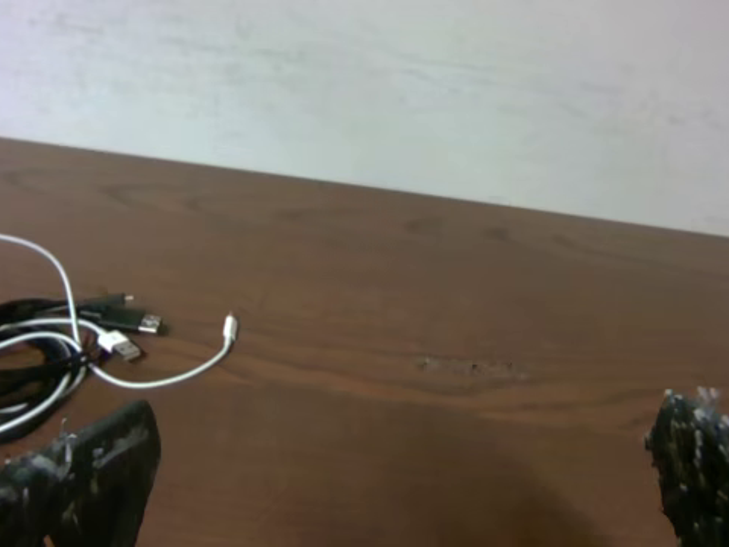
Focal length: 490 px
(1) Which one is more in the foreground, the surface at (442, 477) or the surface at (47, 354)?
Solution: Pretty sure it's the surface at (442, 477).
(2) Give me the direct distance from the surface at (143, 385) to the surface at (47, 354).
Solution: Around 6.4 cm, point to point.
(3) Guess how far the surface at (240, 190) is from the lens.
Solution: Its depth is about 57.2 cm.
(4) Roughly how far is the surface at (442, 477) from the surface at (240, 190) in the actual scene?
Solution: About 40.7 cm, straight-line.
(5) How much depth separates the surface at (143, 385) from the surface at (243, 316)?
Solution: by 6.7 cm
